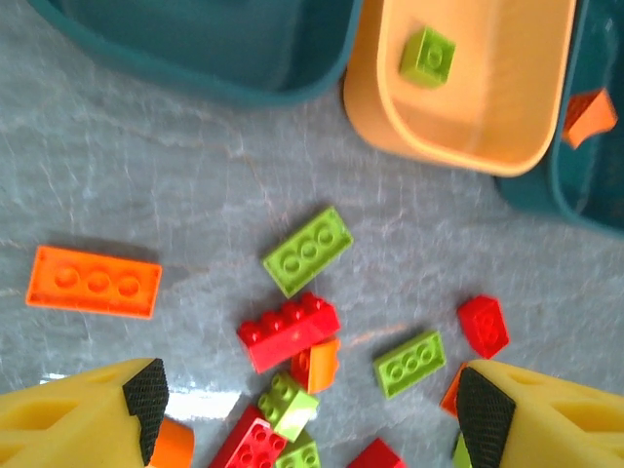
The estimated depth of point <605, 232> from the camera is 32.2 cm.
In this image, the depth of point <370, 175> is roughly 29.9 cm.
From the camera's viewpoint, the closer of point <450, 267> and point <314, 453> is point <314, 453>.
